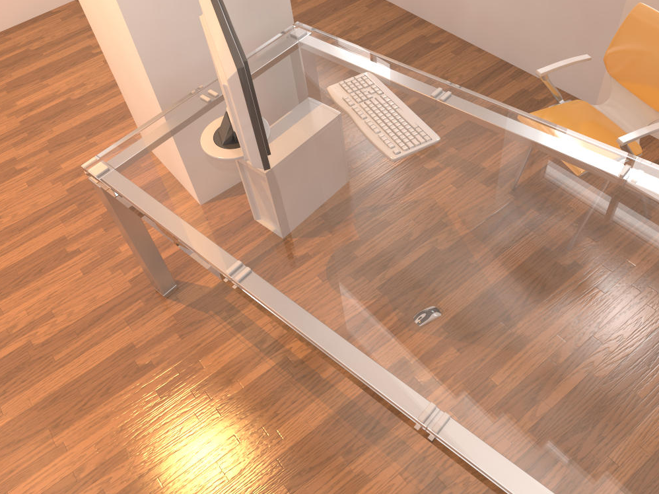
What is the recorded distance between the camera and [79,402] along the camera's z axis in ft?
7.55

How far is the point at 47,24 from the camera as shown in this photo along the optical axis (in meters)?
4.28

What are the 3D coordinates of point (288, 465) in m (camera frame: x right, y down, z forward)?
(-0.14, 0.77, 2.05)

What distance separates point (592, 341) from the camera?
141cm

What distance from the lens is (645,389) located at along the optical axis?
1.32 m

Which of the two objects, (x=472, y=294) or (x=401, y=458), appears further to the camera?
(x=401, y=458)

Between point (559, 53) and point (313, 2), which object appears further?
point (313, 2)

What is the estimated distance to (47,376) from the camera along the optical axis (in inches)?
94.2

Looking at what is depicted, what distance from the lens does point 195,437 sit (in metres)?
2.15

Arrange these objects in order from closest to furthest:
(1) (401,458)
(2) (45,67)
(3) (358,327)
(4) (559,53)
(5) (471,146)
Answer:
(3) (358,327) → (5) (471,146) → (1) (401,458) → (4) (559,53) → (2) (45,67)

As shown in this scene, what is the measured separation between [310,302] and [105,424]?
1162 millimetres

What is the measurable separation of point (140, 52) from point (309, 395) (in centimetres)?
145

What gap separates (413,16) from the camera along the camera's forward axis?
12.5ft

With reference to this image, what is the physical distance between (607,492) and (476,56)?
2.79 meters

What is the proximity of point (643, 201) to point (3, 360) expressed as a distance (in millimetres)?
2475

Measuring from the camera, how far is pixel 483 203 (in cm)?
172

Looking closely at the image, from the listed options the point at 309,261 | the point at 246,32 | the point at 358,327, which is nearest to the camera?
the point at 358,327

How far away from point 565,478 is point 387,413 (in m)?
0.96

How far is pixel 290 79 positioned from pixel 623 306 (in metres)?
1.40

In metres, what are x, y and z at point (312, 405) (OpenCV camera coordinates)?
(-0.07, 0.59, 2.18)

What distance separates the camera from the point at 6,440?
223 centimetres

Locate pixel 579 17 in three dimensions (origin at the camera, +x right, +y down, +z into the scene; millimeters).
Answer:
(1212, -1113, 2839)
